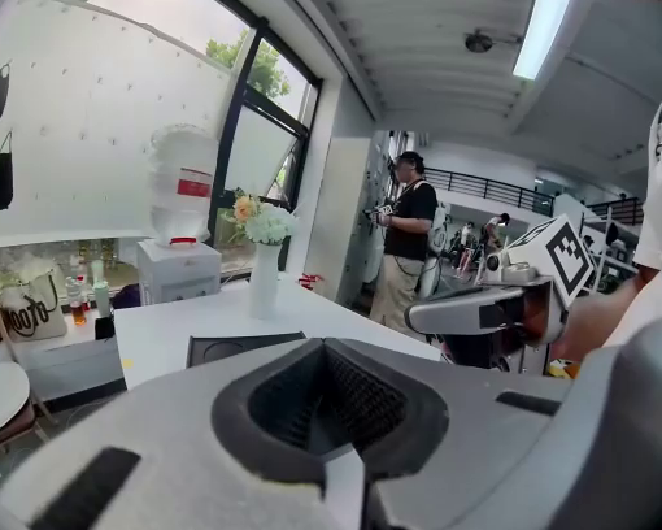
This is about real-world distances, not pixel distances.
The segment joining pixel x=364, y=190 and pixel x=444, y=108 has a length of 1.92 m.
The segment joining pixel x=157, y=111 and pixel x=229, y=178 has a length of 0.71 m.
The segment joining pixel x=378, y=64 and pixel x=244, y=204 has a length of 2.47 m.
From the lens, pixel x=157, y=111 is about 0.68 m away.
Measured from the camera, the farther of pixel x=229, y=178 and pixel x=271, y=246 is pixel x=229, y=178.
